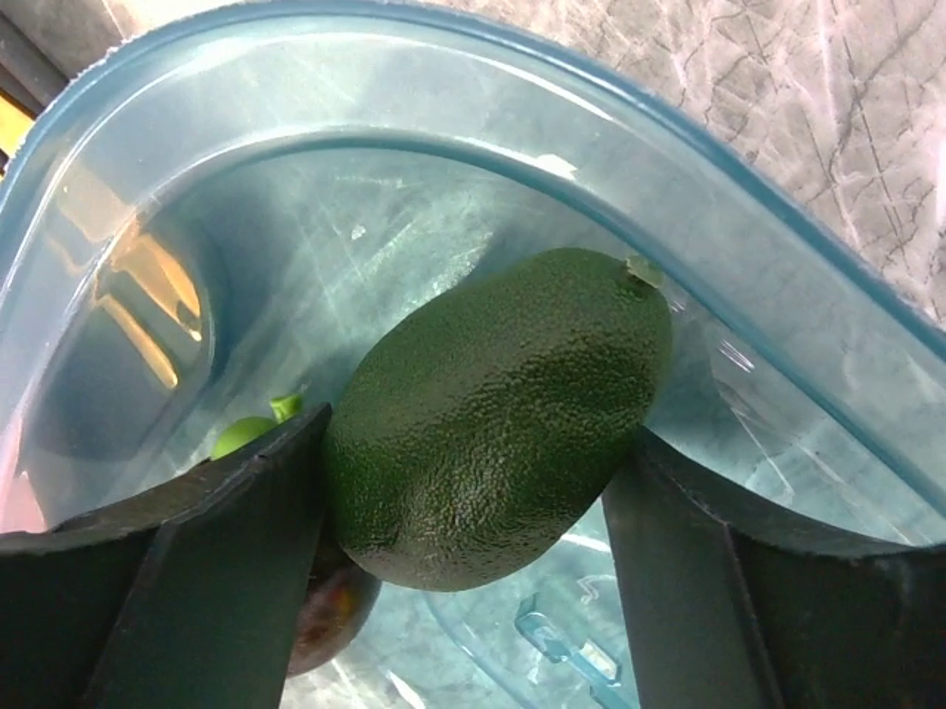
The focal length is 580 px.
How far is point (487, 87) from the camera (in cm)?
13.0
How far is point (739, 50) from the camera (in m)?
0.112
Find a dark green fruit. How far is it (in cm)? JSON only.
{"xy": [491, 414], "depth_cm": 10.9}
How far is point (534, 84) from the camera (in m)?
0.126
